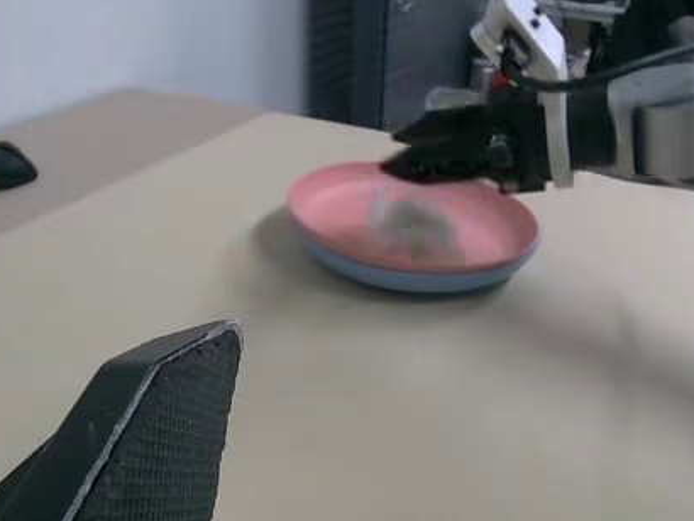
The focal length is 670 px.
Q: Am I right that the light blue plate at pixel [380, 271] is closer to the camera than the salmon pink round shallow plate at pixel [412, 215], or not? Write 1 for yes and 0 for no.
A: 1
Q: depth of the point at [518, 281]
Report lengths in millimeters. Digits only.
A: 469
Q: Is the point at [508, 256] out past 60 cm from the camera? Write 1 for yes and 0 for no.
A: 0
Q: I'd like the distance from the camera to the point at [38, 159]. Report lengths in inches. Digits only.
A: 25.5
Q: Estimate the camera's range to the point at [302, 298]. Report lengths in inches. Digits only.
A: 17.2
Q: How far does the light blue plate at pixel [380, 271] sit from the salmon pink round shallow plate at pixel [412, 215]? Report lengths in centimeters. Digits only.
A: 11.9
